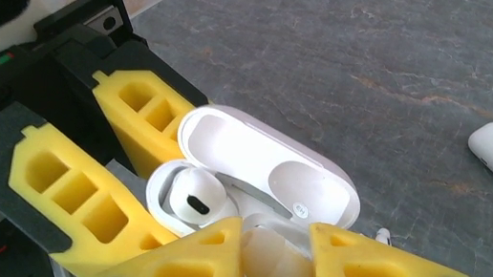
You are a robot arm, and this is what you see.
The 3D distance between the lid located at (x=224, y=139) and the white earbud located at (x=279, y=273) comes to 4.4 cm.
